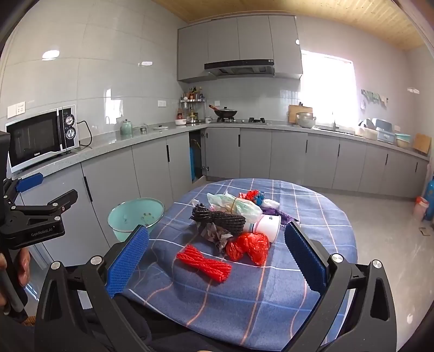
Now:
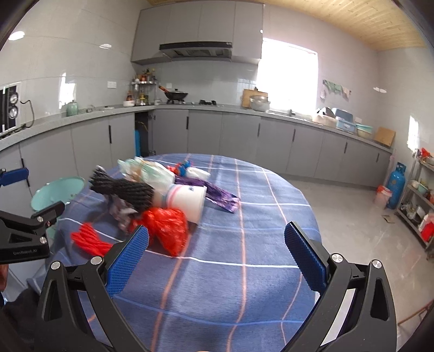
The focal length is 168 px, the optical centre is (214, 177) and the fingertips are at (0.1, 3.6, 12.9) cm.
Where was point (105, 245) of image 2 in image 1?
[213, 262]
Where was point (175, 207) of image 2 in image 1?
[258, 232]
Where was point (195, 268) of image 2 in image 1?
[275, 274]
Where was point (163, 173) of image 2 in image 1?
[253, 207]
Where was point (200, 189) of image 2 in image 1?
[277, 218]
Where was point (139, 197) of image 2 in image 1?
[236, 226]
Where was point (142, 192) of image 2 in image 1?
[239, 222]
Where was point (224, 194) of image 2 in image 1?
[289, 219]
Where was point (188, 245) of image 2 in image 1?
[267, 258]
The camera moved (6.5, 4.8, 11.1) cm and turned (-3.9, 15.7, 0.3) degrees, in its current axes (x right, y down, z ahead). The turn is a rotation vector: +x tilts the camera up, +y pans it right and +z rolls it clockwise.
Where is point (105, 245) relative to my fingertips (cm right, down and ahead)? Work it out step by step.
In image 1: (213, 262)
Lens distortion: too large to triangulate
Depth: about 17.6 cm
Right of the camera: about -14.6 cm
Down from the camera: about 9.1 cm
From the fingertips = (right, down, depth) - fingertips = (-14.6, 9.1, 17.6) - (0.1, 3.6, 12.9) = (-14.7, 5.5, 4.7) cm
Between the fingers? no
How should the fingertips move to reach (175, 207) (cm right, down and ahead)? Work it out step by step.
In image 1: (258, 232)
Lens distortion: too large to triangulate
Depth: about 26.4 cm
Right of the camera: about -6.4 cm
Down from the camera: about 4.9 cm
From the fingertips = (right, down, depth) - fingertips = (-6.4, 4.9, 26.4) - (0.1, 3.6, 12.9) = (-6.5, 1.3, 13.5) cm
Between the fingers? no
